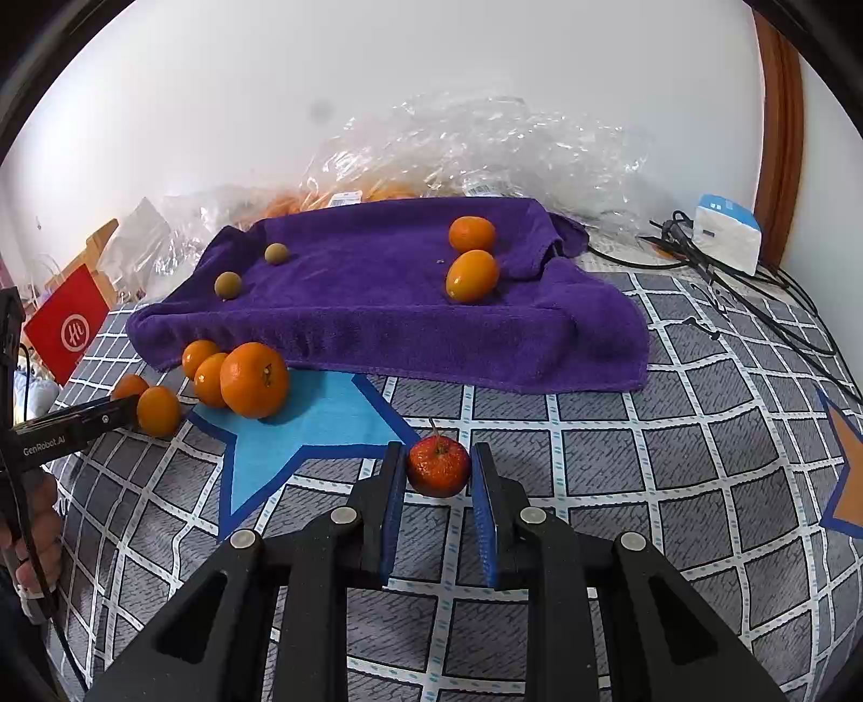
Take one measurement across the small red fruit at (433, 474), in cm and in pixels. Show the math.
Physical span ≈ 2.2 cm
Edge pixels: (422, 494), (453, 441)
Span in pixels = √((453 - 422)² + (494 - 441)²) = 61 px
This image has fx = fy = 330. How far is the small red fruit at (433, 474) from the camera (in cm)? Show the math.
Distance = focal length × physical span / span in pixels = 330 × 2.2 / 61 = 11.9 cm
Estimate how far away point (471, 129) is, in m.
0.34
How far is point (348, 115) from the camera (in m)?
0.37
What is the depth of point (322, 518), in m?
0.07
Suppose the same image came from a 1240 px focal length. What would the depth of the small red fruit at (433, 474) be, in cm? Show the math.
Distance = focal length × physical span / span in pixels = 1240 × 2.2 / 61 = 44.7 cm
